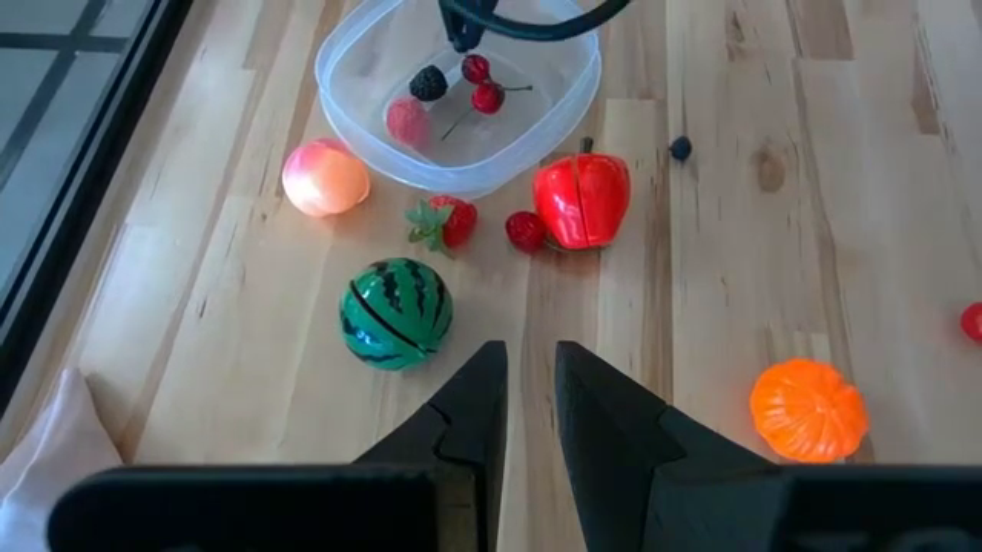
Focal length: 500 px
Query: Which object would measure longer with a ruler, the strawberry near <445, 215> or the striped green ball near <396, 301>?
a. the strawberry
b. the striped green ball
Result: b.
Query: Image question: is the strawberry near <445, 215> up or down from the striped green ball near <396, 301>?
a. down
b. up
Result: b.
